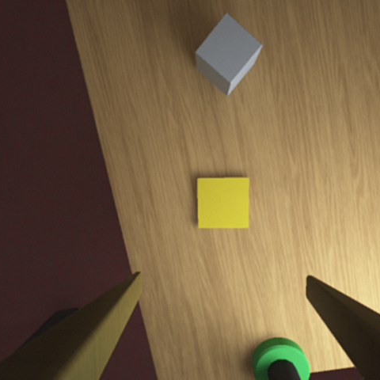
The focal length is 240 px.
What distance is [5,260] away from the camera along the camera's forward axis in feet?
4.65

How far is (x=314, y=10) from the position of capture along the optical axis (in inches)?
12.80

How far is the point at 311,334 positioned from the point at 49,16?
168.8cm

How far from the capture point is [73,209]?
134.8 centimetres

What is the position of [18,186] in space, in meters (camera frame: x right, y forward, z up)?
(-0.959, 1.357, 0.020)

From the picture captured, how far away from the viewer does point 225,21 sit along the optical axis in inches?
11.13

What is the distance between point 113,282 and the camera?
1.38m

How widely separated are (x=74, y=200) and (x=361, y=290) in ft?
4.40

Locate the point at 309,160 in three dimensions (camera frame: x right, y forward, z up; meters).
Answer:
(0.181, 0.349, 0.045)

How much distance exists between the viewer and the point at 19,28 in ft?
4.11

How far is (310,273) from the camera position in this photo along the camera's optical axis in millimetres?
369

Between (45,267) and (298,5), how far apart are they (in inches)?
64.10

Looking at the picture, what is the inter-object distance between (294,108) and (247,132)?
0.253 ft

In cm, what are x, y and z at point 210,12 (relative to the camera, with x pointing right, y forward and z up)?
(3.0, 33.7, 25.5)

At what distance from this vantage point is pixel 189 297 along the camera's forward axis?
0.39 metres

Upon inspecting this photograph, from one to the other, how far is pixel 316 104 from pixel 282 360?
1.302 feet

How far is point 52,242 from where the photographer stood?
1382 mm
